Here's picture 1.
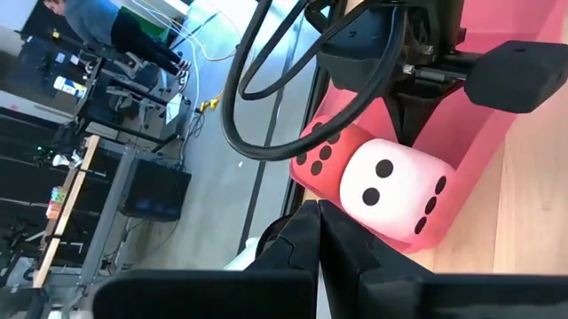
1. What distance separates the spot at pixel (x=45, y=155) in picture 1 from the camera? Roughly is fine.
Roughly 8 ft.
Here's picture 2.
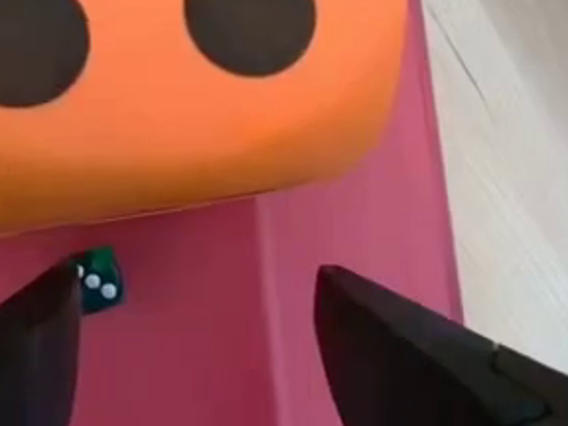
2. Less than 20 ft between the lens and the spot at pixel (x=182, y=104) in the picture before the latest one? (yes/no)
yes
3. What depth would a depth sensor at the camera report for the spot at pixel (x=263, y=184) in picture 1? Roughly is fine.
Somewhere near 6 ft.
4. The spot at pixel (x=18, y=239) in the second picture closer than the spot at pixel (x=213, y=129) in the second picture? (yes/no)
no
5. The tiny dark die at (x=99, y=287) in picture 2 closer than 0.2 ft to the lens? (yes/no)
no
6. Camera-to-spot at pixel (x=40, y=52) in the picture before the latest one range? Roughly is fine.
Roughly 10 ft from the viewpoint.
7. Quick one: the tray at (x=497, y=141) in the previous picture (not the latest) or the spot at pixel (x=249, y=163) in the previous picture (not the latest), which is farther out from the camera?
The spot at pixel (x=249, y=163) in the previous picture (not the latest) is the more distant one.
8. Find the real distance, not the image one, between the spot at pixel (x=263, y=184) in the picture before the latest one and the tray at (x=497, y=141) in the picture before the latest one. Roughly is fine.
It's about 6 ft.
